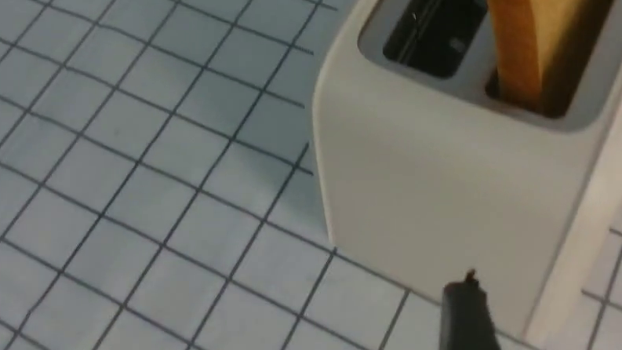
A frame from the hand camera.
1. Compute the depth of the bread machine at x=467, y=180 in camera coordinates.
around 25.4 cm
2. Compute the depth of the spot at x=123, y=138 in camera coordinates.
around 48.4 cm
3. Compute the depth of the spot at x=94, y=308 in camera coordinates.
around 42.7 cm
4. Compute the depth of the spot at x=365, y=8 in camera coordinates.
around 28.2 cm
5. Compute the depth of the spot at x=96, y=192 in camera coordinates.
around 46.7 cm
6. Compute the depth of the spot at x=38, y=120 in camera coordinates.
around 50.5 cm
